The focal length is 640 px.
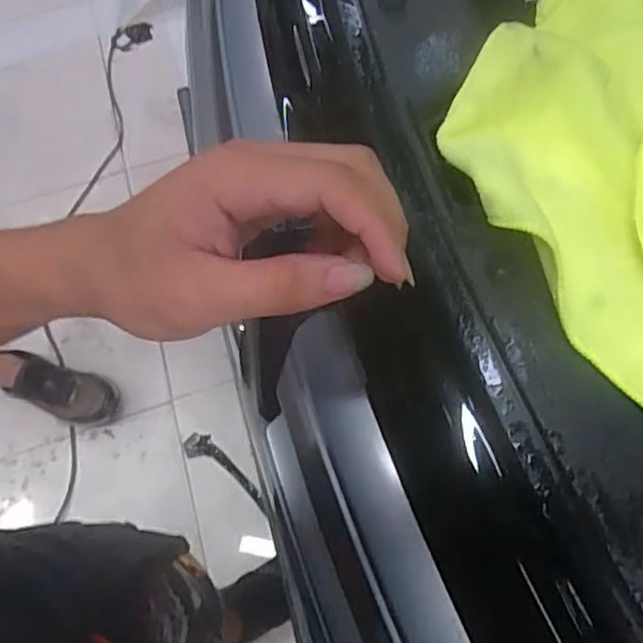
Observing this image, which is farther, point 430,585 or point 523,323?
point 430,585

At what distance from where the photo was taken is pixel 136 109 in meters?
1.878

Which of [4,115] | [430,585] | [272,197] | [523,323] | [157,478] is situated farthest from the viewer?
[4,115]

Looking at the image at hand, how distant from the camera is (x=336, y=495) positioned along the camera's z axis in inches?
17.13

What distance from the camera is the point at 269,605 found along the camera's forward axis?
1.254 m

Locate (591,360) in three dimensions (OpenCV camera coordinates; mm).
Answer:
(133, 19, 302)

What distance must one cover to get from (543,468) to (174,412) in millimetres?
1186

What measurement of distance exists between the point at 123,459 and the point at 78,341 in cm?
30.1

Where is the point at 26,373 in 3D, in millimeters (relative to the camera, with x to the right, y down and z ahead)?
(-578, 96, 1405)

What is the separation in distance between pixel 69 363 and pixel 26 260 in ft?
4.302

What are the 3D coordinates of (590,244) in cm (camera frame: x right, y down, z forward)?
(14.7, -4.2, 33.1)

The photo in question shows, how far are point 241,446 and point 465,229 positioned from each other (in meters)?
1.116

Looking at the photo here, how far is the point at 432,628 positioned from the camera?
39.9cm

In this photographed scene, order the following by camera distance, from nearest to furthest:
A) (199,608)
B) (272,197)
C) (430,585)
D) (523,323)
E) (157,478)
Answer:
(272,197), (523,323), (430,585), (199,608), (157,478)

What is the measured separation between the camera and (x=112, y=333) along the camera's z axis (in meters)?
1.518

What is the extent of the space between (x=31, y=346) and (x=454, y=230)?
1.317m

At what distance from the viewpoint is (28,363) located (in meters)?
1.408

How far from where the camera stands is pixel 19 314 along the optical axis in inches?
11.95

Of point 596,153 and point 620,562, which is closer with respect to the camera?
point 620,562

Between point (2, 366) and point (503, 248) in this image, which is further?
point (2, 366)

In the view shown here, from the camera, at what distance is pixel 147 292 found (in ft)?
0.812

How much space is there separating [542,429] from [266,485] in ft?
0.833

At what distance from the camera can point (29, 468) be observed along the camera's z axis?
143.3 cm
